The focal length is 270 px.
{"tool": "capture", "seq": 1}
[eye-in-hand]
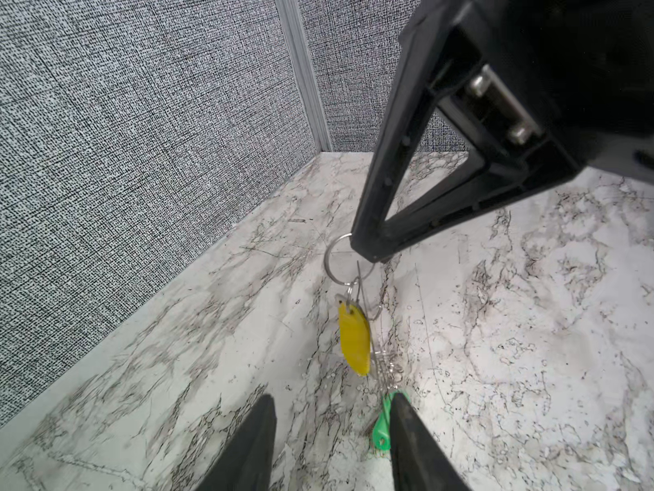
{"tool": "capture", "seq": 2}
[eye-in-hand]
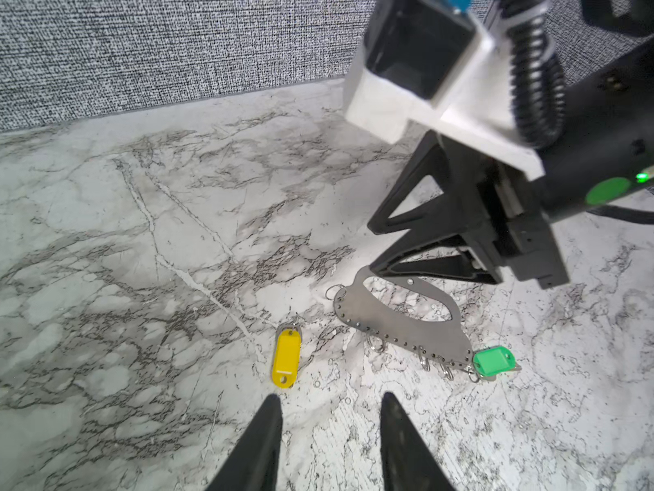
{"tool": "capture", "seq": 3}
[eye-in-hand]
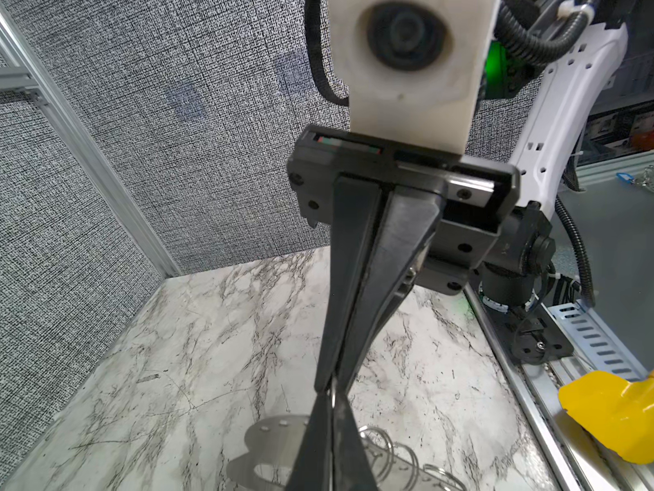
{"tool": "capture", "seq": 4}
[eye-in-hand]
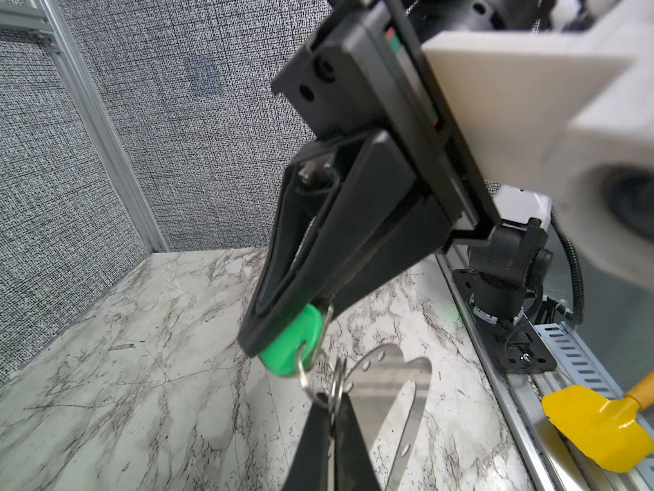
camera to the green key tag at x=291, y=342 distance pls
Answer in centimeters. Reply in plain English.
8.6 centimetres or so.
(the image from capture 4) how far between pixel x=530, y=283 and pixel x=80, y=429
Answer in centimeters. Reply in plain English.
Close to 59.1 centimetres.
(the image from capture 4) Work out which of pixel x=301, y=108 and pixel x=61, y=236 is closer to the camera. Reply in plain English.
Pixel x=301, y=108, it seems.
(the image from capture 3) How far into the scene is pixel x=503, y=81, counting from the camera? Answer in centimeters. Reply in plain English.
The camera is 18.2 centimetres from pixel x=503, y=81.
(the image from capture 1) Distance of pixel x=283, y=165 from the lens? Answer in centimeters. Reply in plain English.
Estimated at 75.8 centimetres.
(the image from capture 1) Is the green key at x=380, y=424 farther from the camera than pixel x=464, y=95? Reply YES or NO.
YES
